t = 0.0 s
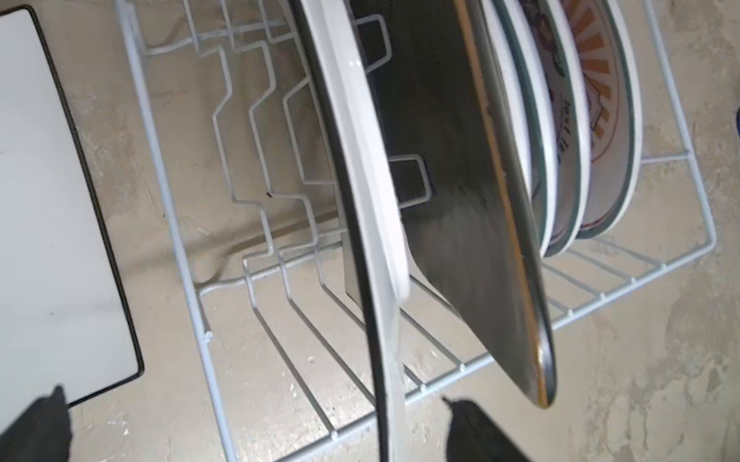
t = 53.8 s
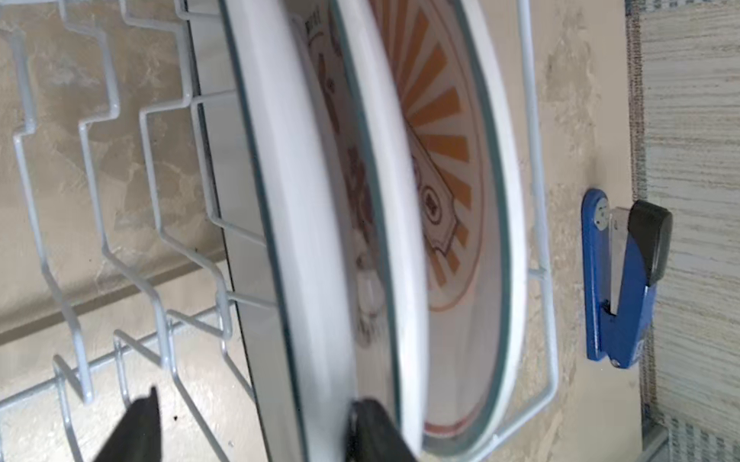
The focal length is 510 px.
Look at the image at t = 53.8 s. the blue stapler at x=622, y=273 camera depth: 21.1 inches
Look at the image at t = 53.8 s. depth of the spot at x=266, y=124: 3.0 inches
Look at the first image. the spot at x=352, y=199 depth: 5.3 inches
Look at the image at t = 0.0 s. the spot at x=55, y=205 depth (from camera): 11.1 inches
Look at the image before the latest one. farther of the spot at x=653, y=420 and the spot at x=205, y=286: The spot at x=653, y=420
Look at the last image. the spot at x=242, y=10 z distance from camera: 3.0 inches
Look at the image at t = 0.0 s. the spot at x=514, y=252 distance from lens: 7.1 inches
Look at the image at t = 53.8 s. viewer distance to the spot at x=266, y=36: 3.1 inches
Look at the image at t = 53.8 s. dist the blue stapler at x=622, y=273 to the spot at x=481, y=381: 17.7 inches
